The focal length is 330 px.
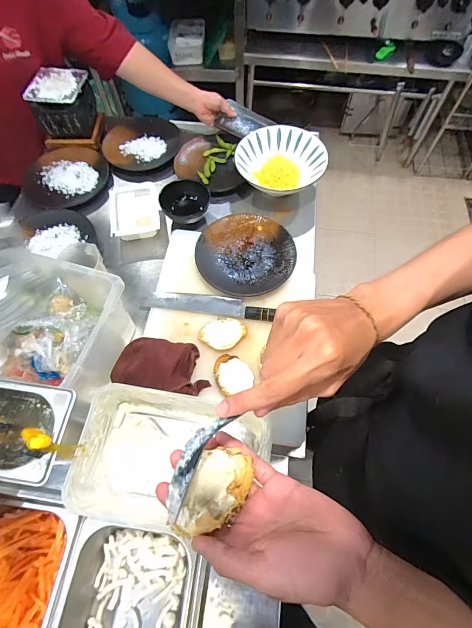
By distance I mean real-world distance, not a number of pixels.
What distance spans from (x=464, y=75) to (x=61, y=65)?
161.5 cm

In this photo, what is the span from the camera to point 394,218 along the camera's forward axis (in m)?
1.788

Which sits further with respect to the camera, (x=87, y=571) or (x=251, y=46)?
(x=251, y=46)

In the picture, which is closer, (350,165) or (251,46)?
(251,46)

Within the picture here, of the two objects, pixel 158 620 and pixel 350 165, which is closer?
pixel 158 620

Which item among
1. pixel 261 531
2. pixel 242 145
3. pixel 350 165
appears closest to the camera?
pixel 261 531

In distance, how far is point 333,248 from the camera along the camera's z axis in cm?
172.6

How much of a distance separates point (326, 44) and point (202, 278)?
137.3 cm

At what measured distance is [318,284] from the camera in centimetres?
159.1

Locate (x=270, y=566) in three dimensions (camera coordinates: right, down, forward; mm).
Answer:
(25, 182, 238)

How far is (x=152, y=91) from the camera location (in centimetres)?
81.7

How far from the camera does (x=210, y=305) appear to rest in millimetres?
623

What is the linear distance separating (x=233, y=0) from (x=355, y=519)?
1694 millimetres

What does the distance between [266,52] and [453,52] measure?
2.562 ft

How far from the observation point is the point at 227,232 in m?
0.688

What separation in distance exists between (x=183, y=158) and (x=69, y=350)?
0.532m

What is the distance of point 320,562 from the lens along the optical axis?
0.787 ft

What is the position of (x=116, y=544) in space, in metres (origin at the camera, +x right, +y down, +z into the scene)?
(-0.190, 0.367, 0.527)

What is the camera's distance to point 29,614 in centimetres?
48.7

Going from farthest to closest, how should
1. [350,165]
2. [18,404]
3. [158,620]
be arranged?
[350,165]
[158,620]
[18,404]

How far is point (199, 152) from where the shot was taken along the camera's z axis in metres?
0.801

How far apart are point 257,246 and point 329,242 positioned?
1184 mm

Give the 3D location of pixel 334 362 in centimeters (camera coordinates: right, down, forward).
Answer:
(7.3, 3.6, 24.5)
